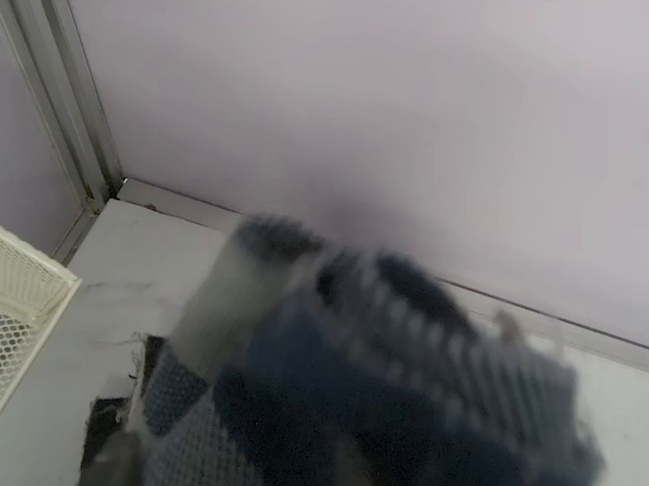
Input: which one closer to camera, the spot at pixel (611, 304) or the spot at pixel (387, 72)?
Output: the spot at pixel (387, 72)
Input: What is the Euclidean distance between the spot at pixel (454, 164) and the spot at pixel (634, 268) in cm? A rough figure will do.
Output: 13 centimetres
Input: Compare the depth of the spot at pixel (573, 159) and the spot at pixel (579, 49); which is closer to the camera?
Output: the spot at pixel (579, 49)
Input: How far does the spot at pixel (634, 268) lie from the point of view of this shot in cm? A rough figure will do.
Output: 36 centimetres
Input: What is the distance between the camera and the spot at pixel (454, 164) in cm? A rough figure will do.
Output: 33 centimetres
